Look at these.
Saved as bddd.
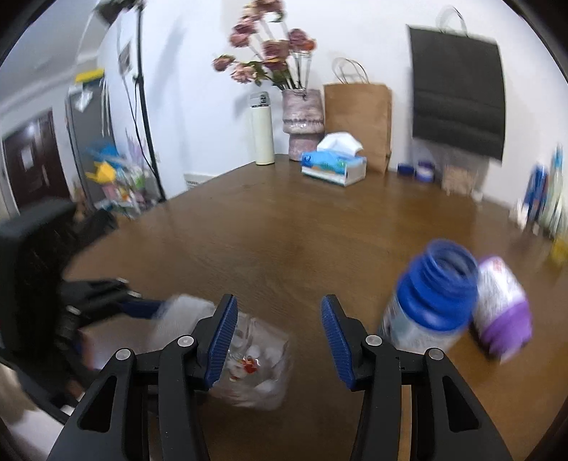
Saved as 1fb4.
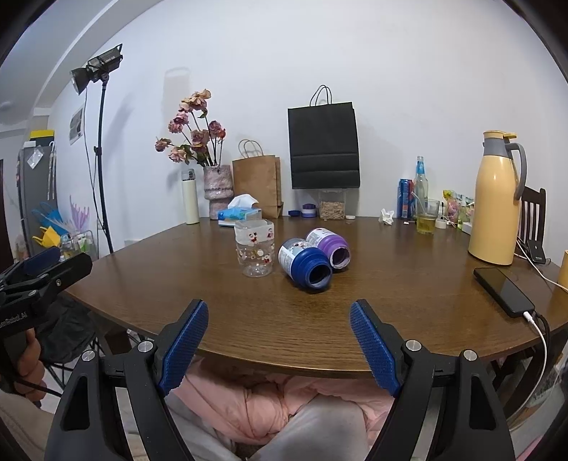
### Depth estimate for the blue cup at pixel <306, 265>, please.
Estimated at 11.8 in.

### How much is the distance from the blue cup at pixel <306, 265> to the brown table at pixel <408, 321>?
Straight line: 6.2 in.

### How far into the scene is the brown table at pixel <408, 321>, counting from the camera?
Around 8.9 in.

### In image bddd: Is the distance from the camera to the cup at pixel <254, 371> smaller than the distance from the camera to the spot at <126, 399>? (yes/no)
No.

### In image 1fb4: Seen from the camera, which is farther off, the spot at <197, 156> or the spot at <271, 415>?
The spot at <197, 156> is further.

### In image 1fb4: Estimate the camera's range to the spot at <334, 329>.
The spot at <334, 329> sits about 9.1 in away.

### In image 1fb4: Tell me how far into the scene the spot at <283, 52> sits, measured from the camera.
The depth is 30.5 in.

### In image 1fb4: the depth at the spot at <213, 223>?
The spot at <213, 223> sits about 34.0 in away.

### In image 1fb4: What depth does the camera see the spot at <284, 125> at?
Roughly 34.3 in from the viewpoint.

